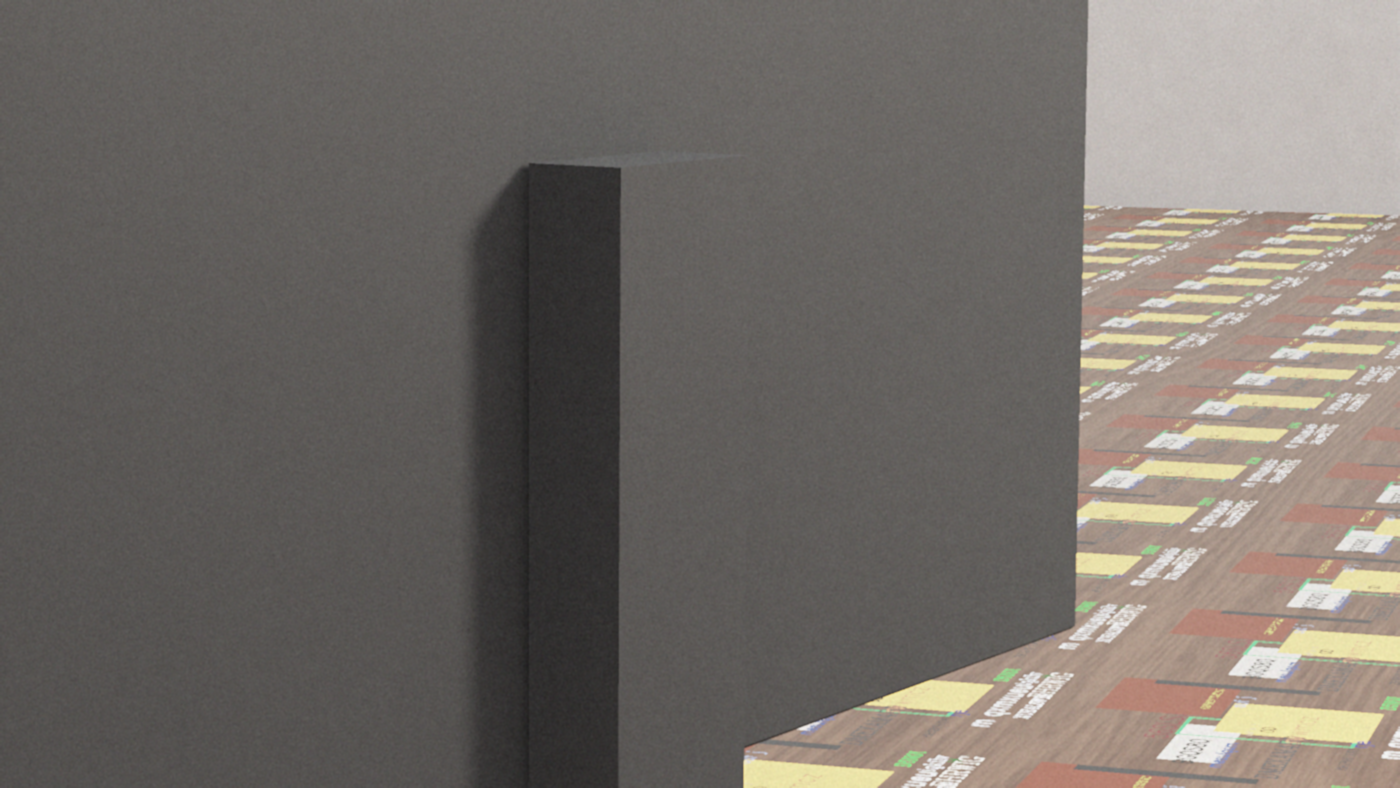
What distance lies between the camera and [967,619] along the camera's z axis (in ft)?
3.282

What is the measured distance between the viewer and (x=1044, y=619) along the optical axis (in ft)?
3.420

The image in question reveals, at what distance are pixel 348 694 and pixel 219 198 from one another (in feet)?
0.384

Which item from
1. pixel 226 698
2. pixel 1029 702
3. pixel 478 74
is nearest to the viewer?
pixel 226 698

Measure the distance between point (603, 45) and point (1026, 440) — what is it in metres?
0.252

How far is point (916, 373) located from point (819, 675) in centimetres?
9.1

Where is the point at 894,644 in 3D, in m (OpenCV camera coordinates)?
(0.053, 0.069, 0.965)

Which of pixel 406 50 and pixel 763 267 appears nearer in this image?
pixel 406 50

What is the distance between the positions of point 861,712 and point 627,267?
0.741 m

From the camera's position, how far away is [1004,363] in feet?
3.306

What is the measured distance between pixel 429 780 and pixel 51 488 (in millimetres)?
146

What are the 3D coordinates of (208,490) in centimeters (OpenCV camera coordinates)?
(-10.0, 2.0, 71.3)

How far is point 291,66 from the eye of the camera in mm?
725

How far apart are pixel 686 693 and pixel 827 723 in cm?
66.7

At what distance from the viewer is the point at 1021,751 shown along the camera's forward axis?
1.437 meters

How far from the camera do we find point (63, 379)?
67.4cm

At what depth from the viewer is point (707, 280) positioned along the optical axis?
0.818 metres

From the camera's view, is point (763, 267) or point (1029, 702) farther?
point (1029, 702)

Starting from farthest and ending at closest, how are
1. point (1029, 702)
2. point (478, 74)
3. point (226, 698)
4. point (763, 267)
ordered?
point (1029, 702) → point (763, 267) → point (478, 74) → point (226, 698)

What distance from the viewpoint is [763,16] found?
0.881 metres

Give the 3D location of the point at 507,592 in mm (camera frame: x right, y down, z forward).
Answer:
(-44, 46, 806)

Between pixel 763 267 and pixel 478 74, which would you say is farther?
pixel 763 267

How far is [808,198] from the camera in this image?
90.7 cm
